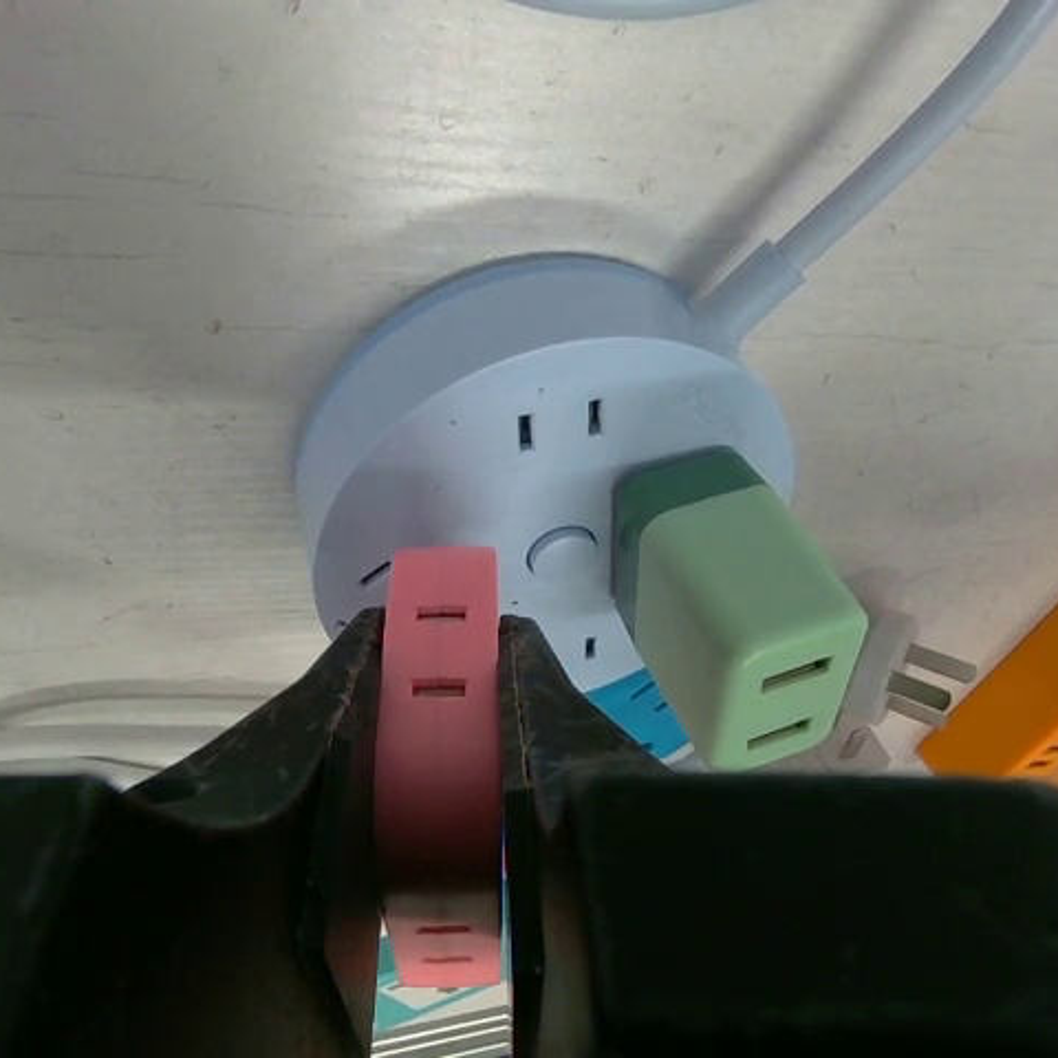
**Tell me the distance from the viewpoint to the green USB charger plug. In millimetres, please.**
136mm

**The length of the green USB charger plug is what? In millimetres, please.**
59mm

